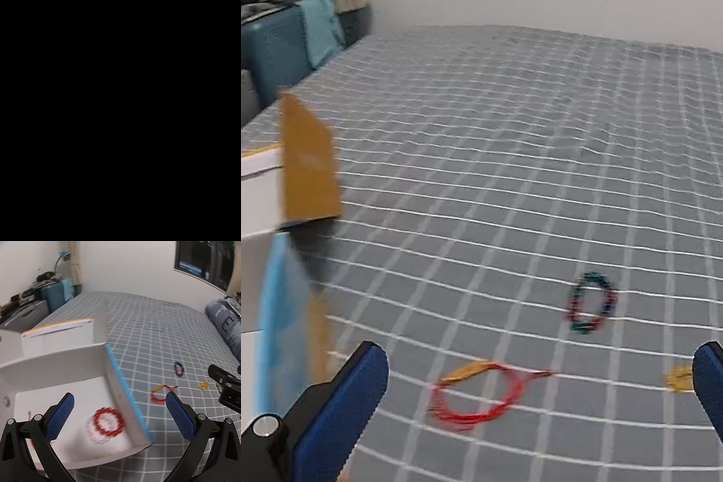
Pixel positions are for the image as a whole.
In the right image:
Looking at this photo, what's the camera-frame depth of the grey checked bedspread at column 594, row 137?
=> 63.3 centimeters
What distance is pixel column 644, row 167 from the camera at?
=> 56.1 centimeters
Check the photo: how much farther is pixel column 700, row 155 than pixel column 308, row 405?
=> 50.7 centimeters
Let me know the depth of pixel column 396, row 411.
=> 29.1 centimeters
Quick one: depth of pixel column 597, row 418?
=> 26.9 centimeters
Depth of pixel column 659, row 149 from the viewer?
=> 60.2 centimeters
